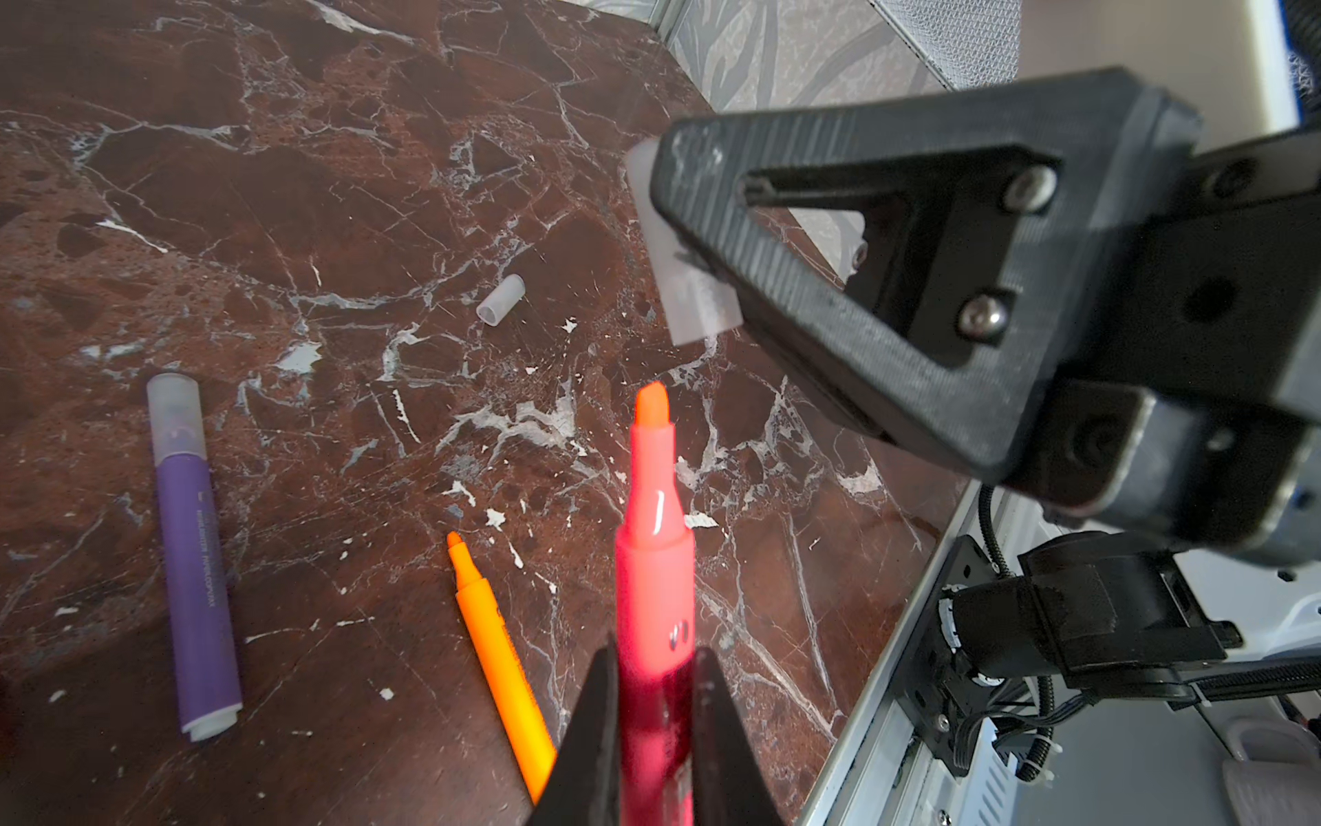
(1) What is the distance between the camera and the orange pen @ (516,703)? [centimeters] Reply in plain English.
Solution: In this image, the depth of the orange pen @ (516,703) is roughly 20.3 centimeters.
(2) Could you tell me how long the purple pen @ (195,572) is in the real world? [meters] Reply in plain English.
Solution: End to end, the purple pen @ (195,572) spans about 0.136 meters.
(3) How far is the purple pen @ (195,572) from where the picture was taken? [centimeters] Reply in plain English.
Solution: Relative to the camera, the purple pen @ (195,572) sits at a depth of 17.3 centimeters.
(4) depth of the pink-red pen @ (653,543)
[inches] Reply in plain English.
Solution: The pink-red pen @ (653,543) lies at roughly 2.8 inches from the camera.
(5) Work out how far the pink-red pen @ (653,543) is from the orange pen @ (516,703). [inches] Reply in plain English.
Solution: The segment joining the pink-red pen @ (653,543) and the orange pen @ (516,703) has a length of 7.0 inches.
